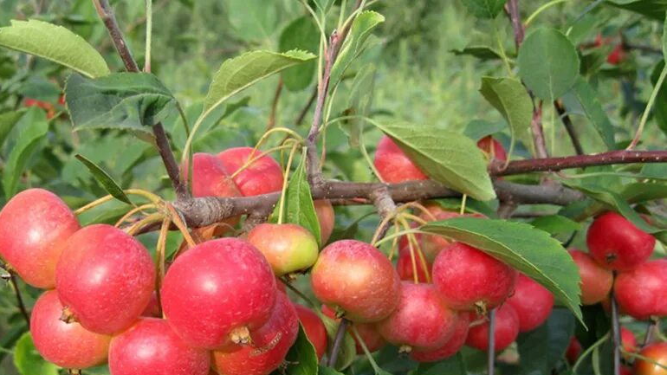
Width-wise, the ripe red fruit at (218, 293) comes in at 3.2 centimeters.
The estimated depth of the ripe red fruit at (218, 293) from the camera is 27.2 centimeters.
The actual distance between the ripe red fruit at (218, 293) and the green leaf at (520, 253) is close to 9.2 centimeters.
